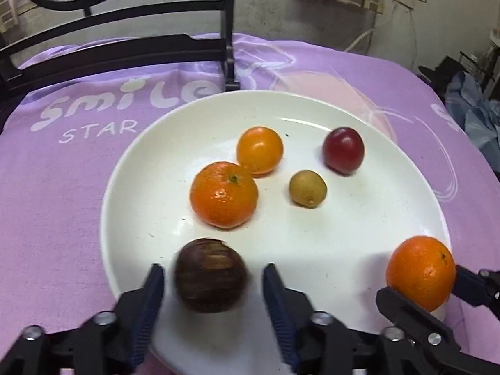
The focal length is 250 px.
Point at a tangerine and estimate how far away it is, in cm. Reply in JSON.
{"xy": [225, 195], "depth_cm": 14.8}
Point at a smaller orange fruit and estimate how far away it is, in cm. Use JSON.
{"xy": [260, 150], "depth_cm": 17.6}
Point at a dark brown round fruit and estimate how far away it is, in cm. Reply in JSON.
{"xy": [210, 275], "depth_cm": 12.0}
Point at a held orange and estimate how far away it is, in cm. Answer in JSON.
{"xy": [422, 272], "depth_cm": 8.9}
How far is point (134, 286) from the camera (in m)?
0.124
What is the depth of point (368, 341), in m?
0.066
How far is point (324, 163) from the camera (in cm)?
20.7
